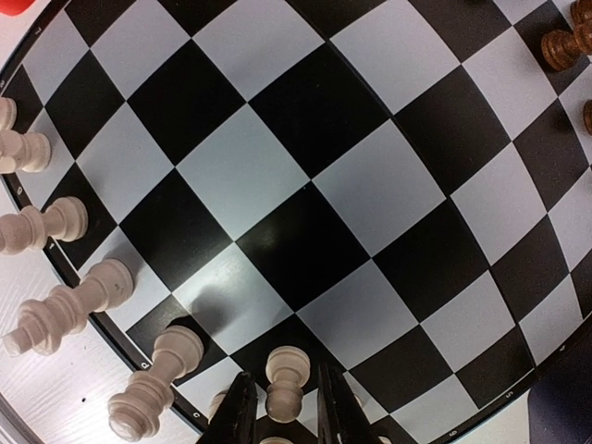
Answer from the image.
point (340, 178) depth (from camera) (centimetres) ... 10
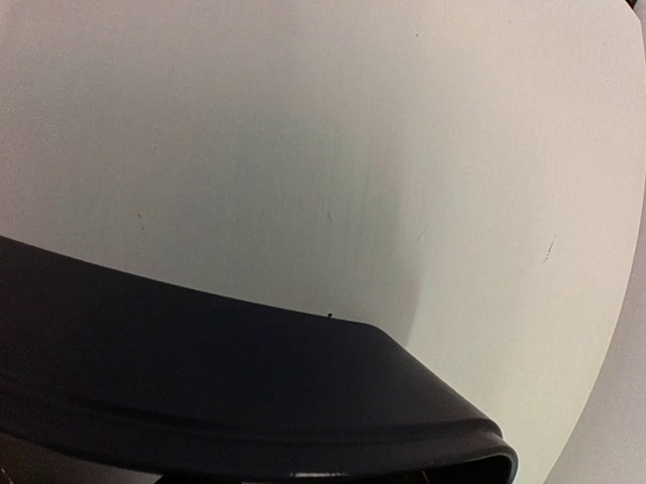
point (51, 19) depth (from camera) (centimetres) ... 6
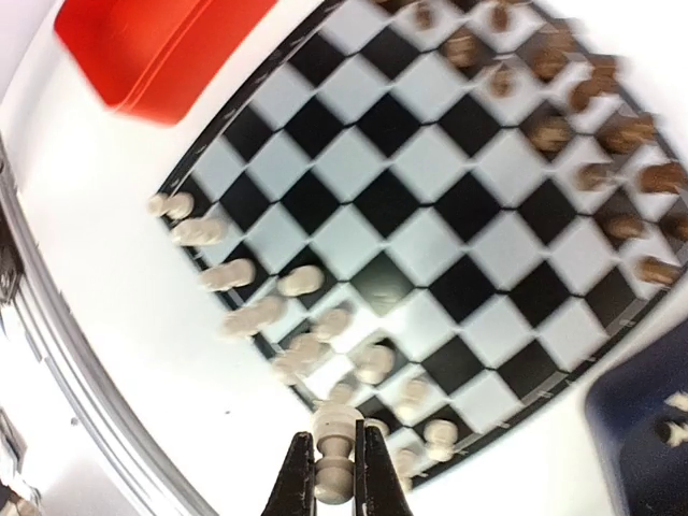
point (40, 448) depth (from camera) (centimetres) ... 39
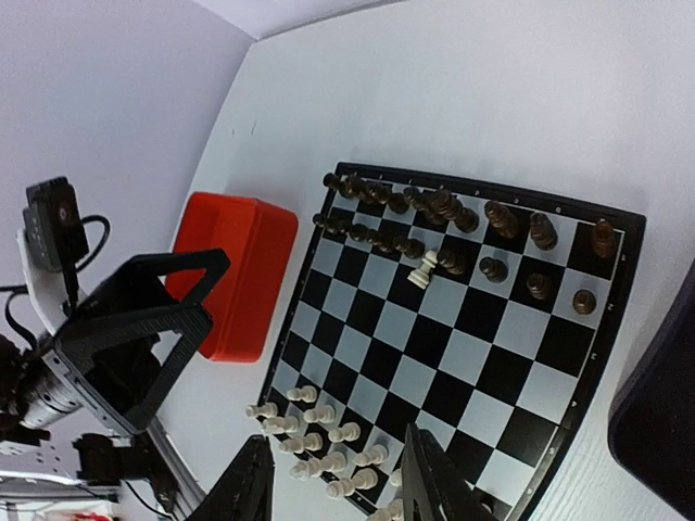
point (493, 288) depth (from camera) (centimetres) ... 24
